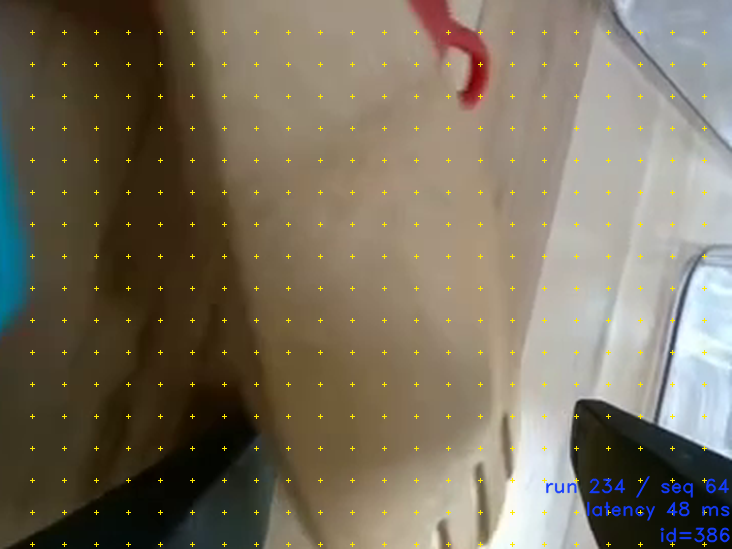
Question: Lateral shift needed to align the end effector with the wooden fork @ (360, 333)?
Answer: Left 1.2 cm.

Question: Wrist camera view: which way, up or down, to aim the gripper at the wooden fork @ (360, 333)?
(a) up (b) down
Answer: a

